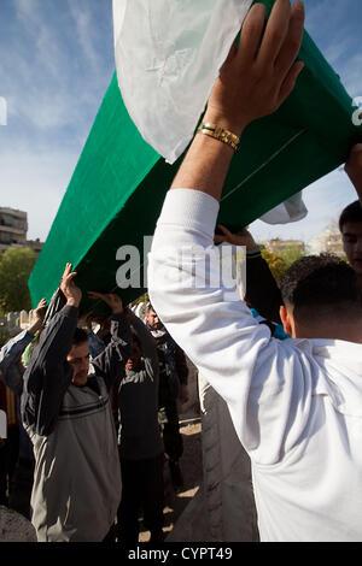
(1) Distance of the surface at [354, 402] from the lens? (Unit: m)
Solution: About 0.757 m.
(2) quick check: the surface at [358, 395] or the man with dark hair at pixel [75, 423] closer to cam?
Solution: The surface at [358, 395].
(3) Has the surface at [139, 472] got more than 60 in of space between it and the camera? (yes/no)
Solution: Yes.
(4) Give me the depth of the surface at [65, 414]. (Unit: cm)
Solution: About 174.7 cm.
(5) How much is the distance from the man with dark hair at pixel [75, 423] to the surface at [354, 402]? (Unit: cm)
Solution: About 135.6 cm.
